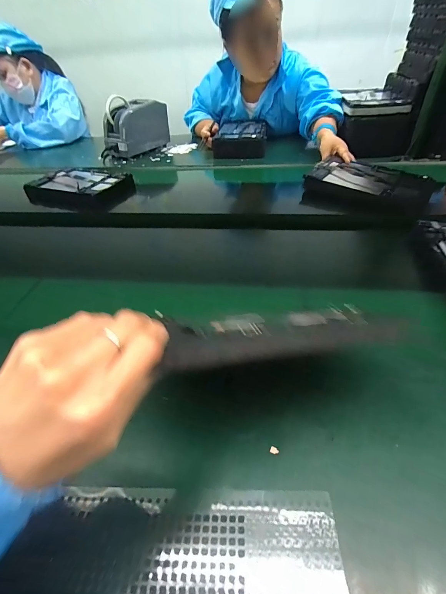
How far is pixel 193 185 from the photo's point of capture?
1.19 meters

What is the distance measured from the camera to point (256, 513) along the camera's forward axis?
0.24m

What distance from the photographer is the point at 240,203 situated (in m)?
1.24

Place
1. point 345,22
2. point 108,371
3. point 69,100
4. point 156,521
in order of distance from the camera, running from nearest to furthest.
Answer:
point 108,371 → point 156,521 → point 69,100 → point 345,22

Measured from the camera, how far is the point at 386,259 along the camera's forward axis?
39.09 inches

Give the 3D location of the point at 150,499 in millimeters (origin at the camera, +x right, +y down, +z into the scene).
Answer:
(-61, 172, 247)

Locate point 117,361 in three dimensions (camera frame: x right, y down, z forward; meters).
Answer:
(-0.049, 0.030, 0.136)

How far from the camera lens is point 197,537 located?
0.748 ft

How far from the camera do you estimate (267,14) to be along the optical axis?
2.558ft

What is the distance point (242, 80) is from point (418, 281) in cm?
86.9

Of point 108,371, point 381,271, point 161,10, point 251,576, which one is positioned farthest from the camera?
point 161,10

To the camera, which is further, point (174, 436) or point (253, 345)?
point (174, 436)

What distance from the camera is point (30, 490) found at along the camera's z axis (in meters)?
0.13

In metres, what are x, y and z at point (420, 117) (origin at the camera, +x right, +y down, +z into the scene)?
(0.505, -0.460, 0.744)

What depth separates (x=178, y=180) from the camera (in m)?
1.15

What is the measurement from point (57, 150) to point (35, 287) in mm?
985

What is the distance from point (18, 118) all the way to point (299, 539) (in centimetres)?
182.5

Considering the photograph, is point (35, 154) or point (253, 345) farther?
point (35, 154)

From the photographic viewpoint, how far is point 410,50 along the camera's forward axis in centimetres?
83.1

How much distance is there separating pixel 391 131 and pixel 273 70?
0.40m

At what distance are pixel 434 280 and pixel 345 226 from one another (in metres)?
0.24

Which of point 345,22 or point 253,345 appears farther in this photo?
point 345,22

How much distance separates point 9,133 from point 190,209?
77.1 cm
